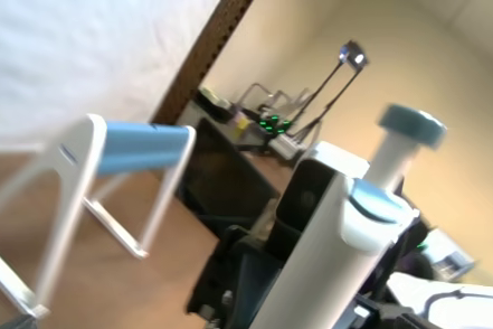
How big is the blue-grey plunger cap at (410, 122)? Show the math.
Real size ≈ 1.9 cm
Edge pixels: (383, 111), (443, 136)
Size in pixels = √((443 − 383)² + (136 − 111)²) = 65 px
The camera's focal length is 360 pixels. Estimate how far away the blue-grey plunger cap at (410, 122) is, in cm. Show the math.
Distance from the camera = focal length × real size / size in pixels = 360 × 1.9 / 65 = 10.5 cm
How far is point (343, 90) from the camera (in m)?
3.716
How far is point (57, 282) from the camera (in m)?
0.571
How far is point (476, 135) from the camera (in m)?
3.469
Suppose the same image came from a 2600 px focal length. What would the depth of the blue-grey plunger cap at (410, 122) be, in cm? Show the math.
Distance from the camera = focal length × real size / size in pixels = 2600 × 1.9 / 65 = 76.0 cm
